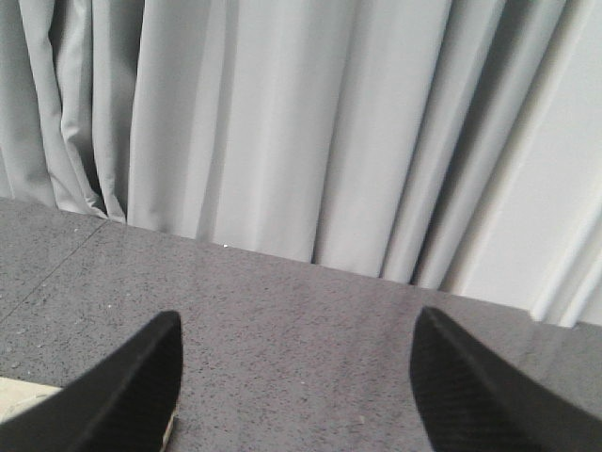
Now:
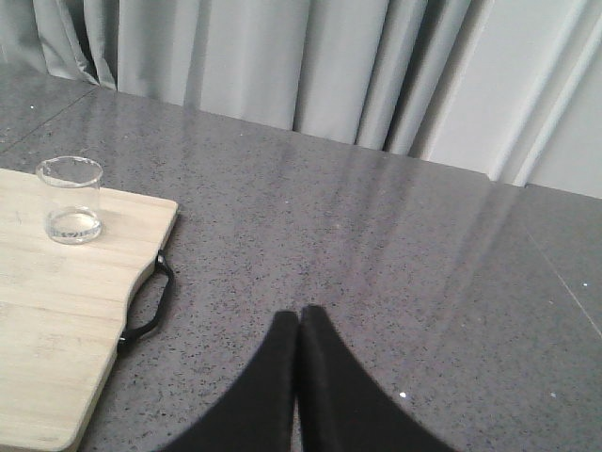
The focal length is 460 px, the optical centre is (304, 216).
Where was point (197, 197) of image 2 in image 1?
[200, 386]
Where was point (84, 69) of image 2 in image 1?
[92, 204]
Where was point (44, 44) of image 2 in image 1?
[53, 178]
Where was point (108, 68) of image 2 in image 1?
[118, 203]
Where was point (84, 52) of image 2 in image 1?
[93, 188]
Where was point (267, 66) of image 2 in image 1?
[285, 200]
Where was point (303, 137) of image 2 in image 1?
[323, 271]
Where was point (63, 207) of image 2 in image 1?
out of view
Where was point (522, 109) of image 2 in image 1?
[568, 247]
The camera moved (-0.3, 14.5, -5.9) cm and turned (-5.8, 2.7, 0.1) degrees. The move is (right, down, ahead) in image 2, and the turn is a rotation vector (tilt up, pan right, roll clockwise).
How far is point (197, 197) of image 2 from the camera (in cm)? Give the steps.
Same point in image 1: (200, 386)
Lens distortion: small
Corrected for the turn = (200, 386) rotated by (5.8, -2.7, -0.1) degrees = (181, 337)
Disparity in y = 337 - 197 = 140 px
Pixels from centre = 337 - 216 = 121 px
Depth = (focal length · move down - pixels from centre · move ahead) / disparity = (460 · 14.5 - 121 · (-5.9)) / 140 = (6670 - (-713.9)) / 140 = 7383.9 / 140 = 52.7 cm
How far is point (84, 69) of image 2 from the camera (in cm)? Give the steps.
Same point in image 1: (92, 204)
Lens distortion: small
Corrected for the turn = (92, 204) rotated by (5.8, -2.7, -0.1) degrees = (63, 157)
Disparity in y = 157 - 69 = 88 px
Pixels from centre = 157 - 216 = -59 px
Depth = (focal length · move down - pixels from centre · move ahead) / disparity = (460 · 14.5 - (-59) · (-5.9)) / 88 = (6670 - 348.1) / 88 = 6321.9 / 88 = 71.8 cm
